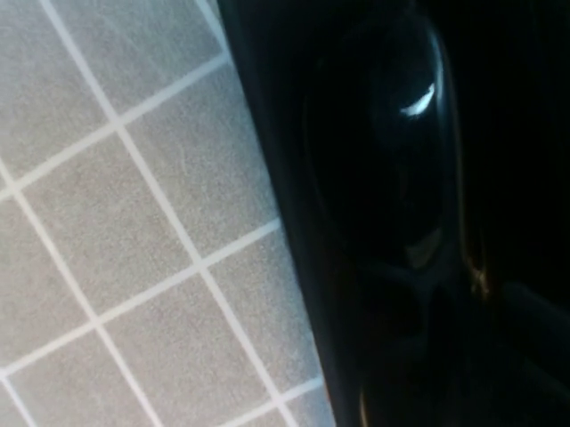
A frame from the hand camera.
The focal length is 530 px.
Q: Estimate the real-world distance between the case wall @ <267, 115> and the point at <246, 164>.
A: 0.7 in
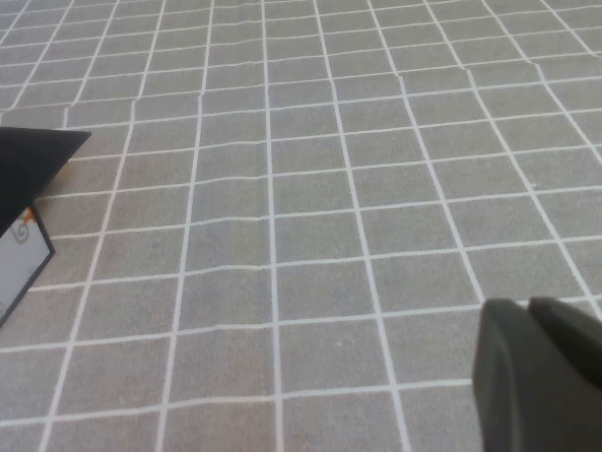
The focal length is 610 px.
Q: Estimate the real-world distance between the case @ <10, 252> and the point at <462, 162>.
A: 10.3 in
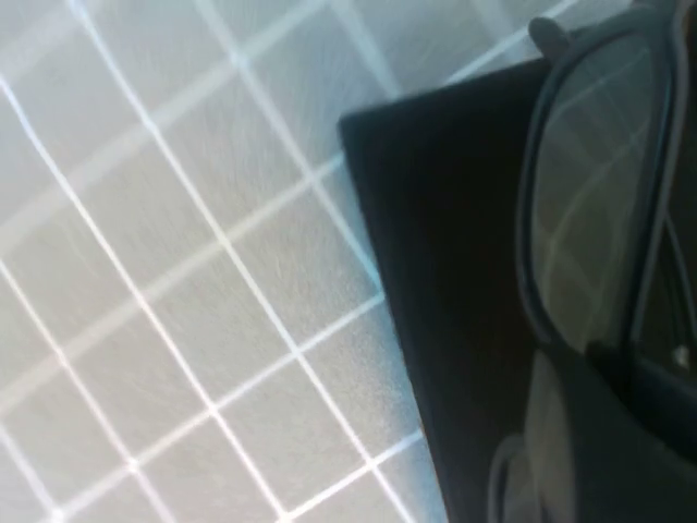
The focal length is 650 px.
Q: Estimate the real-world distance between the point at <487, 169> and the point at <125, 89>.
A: 5.3 in
